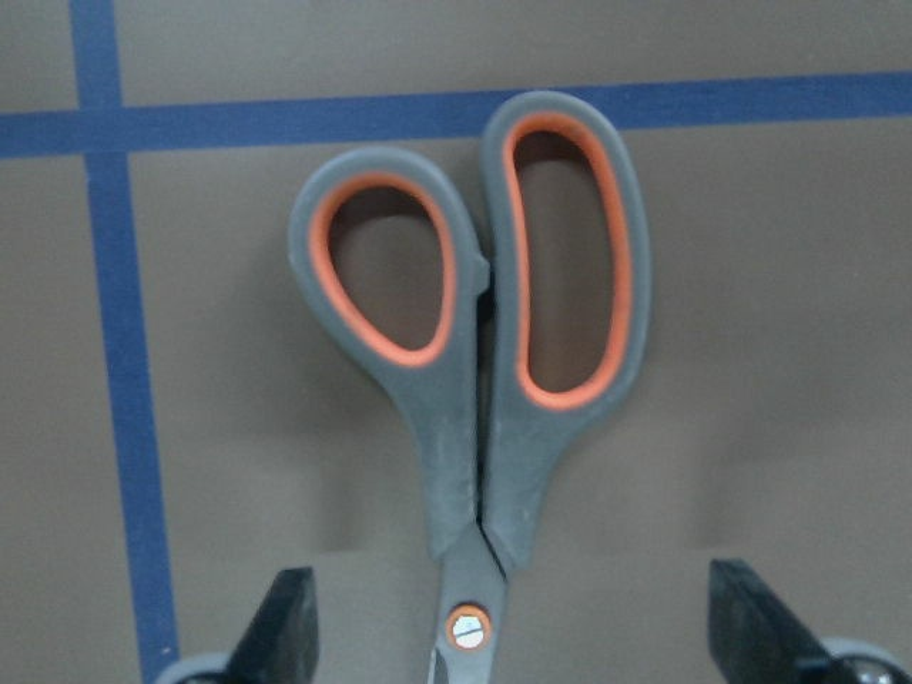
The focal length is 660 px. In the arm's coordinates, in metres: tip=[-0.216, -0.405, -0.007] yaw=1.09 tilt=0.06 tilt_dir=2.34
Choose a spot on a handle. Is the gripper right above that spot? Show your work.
Handle: at (536, 421)
Going straight down, the gripper lands at: (508, 582)
Error right in the image: about 0.006 m
Error up in the image: about 0.041 m
Image right, in the arm's axes = (cos(yaw), sin(yaw)) = (cos(1.09), sin(1.09)) = (0.462, 0.887)
Image up, in the arm's axes = (-sin(yaw), cos(yaw)) = (-0.887, 0.462)
Move = error right * image right + error up * image up = 0.006 * (0.462, 0.887) + 0.041 * (-0.887, 0.462) = (-0.034, 0.024) m
Goal = tip + move = (-0.216, -0.405) + (-0.034, 0.024) = (-0.250, -0.381) m
Length of the move = sqrt((-0.034)^2 + 0.024^2) = 0.042 m
Lined up (within 0.02 m)? 0.042 >= 0.02, so no
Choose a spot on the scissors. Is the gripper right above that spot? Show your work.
Scissors: at (482, 516)
Going straight down, the gripper lands at: (508, 582)
Error right in the image: about -0.007 m
Error up in the image: about 0.019 m
Image right, in the arm's axes = (cos(yaw), sin(yaw)) = (cos(1.09), sin(1.09)) = (0.462, 0.887)
Image up, in the arm's axes = (-sin(yaw), cos(yaw)) = (-0.887, 0.462)
Move = error right * image right + error up * image up = -0.007 * (0.462, 0.887) + 0.019 * (-0.887, 0.462) = (-0.020, 0.003) m
Goal = tip + move = (-0.216, -0.405) + (-0.020, 0.003) = (-0.236, -0.402) m
Length of the move = sqrt((-0.020)^2 + 0.003^2) = 0.02022 m
Lined up (within 0.02 m)? 0.02022 >= 0.02, so no
